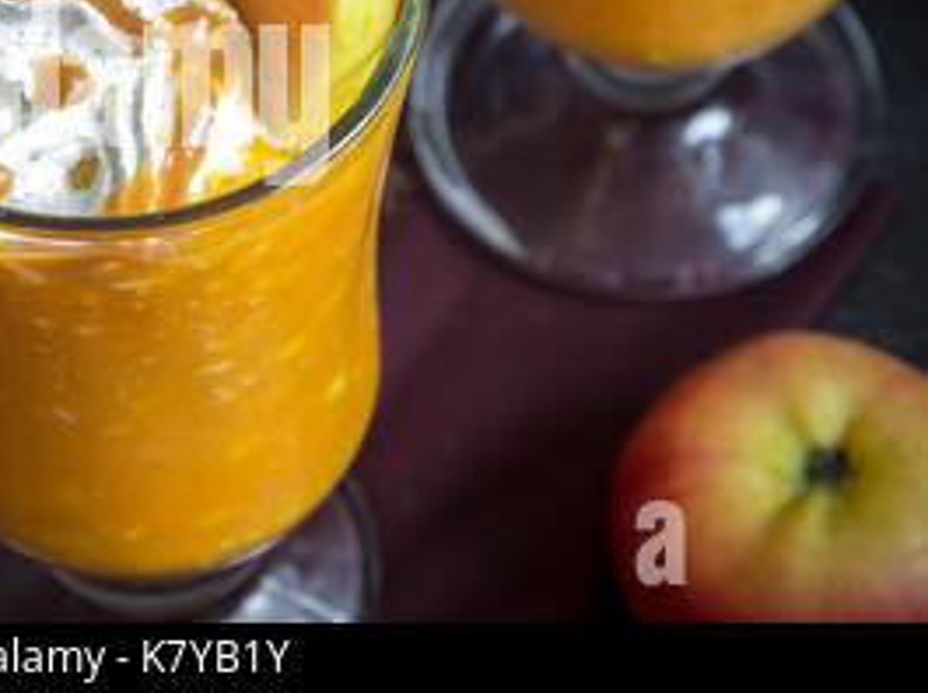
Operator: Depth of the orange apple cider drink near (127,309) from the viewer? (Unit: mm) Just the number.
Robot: 391
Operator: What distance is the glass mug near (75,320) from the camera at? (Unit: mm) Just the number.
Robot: 394
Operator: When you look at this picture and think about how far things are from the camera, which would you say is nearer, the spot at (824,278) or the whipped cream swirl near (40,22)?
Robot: whipped cream swirl near (40,22)
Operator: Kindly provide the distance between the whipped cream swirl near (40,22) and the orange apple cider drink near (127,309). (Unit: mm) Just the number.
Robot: 38
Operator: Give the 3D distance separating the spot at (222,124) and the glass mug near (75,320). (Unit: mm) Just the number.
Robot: 33
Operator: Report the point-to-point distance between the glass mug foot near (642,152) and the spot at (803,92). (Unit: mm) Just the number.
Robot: 30
